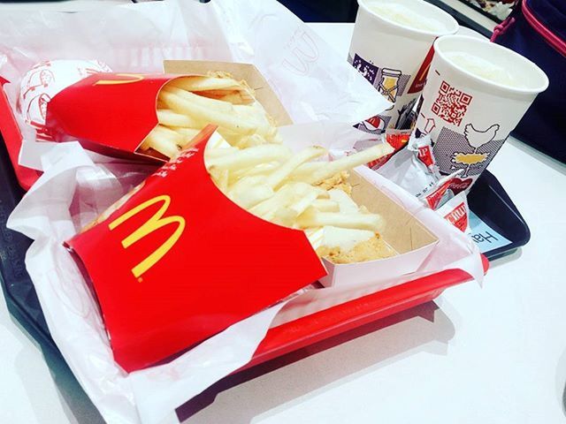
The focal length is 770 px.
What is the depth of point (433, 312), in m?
0.53
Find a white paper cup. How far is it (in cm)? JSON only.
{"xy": [474, 104], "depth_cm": 54.0}
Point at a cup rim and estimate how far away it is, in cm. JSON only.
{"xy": [484, 79], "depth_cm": 53.0}
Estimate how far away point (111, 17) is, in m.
0.61
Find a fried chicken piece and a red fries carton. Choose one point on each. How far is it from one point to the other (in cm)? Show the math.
Fried chicken piece: at (358, 252), depth ≈ 48.4 cm
Red fries carton: at (187, 263), depth ≈ 42.9 cm
Offset across the image ≈ 10.1 cm
Depth offset = 48.4 - 42.9 = 5.5 cm
Straight-line distance = √(offset across the image² + depth offset²) = √(10.1² + 5.5²) = 11.5 cm
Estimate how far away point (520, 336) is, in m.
0.53
